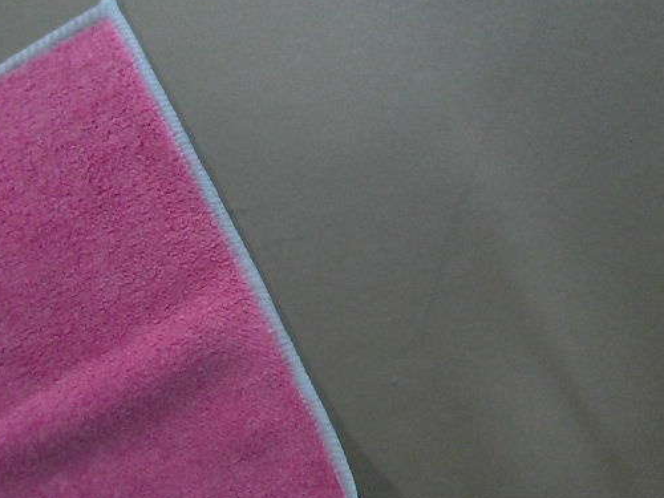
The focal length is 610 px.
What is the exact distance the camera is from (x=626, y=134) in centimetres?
23.5

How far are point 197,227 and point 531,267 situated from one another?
0.135 metres

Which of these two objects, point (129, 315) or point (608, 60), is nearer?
point (608, 60)

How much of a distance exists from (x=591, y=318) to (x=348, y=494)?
0.379 ft

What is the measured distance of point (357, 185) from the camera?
0.247 meters

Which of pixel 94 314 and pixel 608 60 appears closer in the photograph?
pixel 608 60

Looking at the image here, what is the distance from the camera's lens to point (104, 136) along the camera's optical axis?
0.855 feet

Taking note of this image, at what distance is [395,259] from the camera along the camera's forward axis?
0.803ft

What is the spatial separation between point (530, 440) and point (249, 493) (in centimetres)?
11.2

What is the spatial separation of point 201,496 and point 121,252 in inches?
4.12

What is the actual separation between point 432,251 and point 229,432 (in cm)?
10.9

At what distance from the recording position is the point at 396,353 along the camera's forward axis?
243 mm

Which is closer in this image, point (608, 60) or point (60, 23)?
point (608, 60)

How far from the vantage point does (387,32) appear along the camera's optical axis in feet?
0.814

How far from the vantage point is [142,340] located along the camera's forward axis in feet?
0.832

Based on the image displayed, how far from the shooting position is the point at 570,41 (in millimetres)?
239

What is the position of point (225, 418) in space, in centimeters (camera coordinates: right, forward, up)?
(-4.3, 24.9, -6.9)

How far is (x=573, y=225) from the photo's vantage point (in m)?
0.236

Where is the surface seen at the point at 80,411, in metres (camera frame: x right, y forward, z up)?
(-0.104, 0.254, -0.067)

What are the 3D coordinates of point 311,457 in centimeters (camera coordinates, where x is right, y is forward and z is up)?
(-0.8, 24.5, -8.2)

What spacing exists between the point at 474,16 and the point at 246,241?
0.423ft
